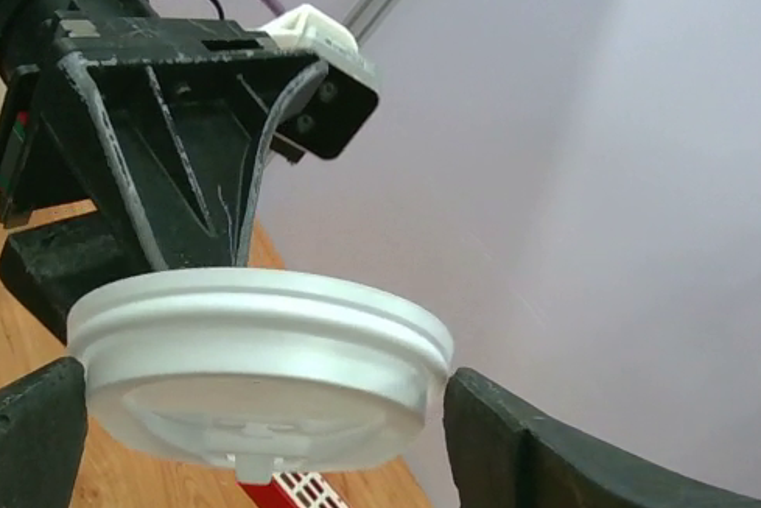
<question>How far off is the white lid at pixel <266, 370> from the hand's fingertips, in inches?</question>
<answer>1.0 inches</answer>
